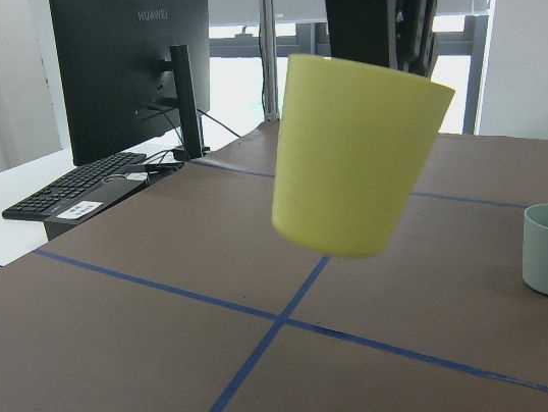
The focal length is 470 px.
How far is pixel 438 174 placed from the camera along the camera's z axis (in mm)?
885

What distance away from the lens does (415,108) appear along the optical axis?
18.5 cm

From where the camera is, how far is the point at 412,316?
507 millimetres

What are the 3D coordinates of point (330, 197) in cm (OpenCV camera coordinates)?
(2.4, -0.4, 20.0)

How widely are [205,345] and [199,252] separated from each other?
192mm

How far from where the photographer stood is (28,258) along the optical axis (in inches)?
25.56

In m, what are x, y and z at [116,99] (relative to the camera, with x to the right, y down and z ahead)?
(-0.316, -0.214, 0.938)

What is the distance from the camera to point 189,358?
457 millimetres

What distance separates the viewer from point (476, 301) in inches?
20.76

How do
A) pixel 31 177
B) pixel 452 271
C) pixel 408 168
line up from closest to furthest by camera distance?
pixel 408 168 → pixel 452 271 → pixel 31 177

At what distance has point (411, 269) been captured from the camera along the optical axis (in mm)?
591

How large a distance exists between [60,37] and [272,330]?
0.632m

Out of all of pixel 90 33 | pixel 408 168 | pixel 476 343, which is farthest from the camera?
pixel 90 33

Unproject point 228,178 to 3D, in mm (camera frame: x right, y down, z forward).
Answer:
(-87, -52, 904)

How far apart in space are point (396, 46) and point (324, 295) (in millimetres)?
372

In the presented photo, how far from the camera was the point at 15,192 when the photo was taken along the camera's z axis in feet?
3.644

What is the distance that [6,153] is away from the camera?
2.077 m

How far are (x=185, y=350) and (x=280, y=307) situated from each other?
0.384 ft

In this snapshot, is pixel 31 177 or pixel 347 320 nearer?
pixel 347 320

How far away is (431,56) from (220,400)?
1.050 feet

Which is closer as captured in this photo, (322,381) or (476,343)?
(322,381)

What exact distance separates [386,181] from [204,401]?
11.71 inches
